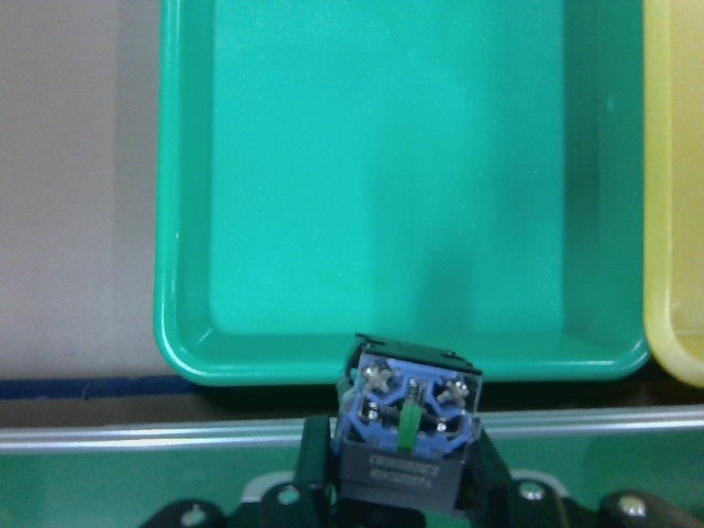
The point at column 537, row 378 sits 25.5 centimetres from the camera.
The point at column 374, row 377 sits 13.3 centimetres from the camera.
The point at column 348, row 32 sits 27.1 centimetres from the camera.
The point at column 278, row 366 sits 24.2 centimetres from the camera.
The point at column 510, row 208 sits 27.7 centimetres from the camera.
The point at column 397, row 26 sits 27.3 centimetres from the camera.
Measured from the camera, the point at column 139, row 312 is 26.2 centimetres away.
